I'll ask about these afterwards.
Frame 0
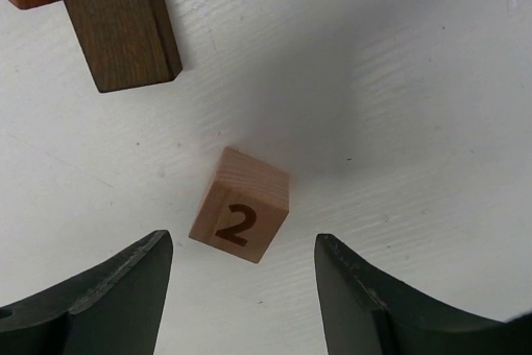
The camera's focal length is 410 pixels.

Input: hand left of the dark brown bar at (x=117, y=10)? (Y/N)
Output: N
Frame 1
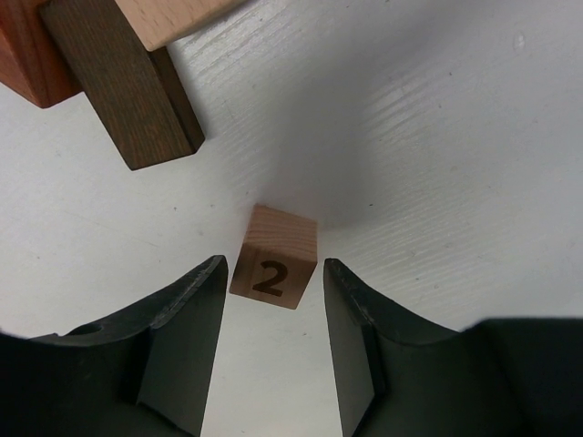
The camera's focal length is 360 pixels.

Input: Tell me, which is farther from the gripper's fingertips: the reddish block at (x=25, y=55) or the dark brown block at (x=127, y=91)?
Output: reddish block
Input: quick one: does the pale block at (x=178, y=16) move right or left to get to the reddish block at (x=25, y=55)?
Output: left
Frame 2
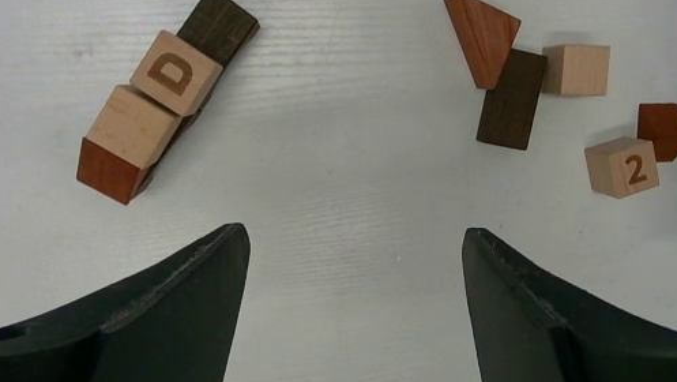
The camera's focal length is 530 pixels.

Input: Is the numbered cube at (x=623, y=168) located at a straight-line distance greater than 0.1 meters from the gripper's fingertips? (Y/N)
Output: Y
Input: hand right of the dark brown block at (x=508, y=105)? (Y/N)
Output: N
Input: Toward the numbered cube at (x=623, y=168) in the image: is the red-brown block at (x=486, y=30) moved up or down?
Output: down
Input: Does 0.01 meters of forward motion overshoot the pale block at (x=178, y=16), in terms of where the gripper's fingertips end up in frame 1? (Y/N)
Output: N
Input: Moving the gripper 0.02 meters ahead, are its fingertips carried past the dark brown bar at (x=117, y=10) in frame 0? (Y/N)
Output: N
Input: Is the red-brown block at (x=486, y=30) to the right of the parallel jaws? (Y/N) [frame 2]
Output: Y
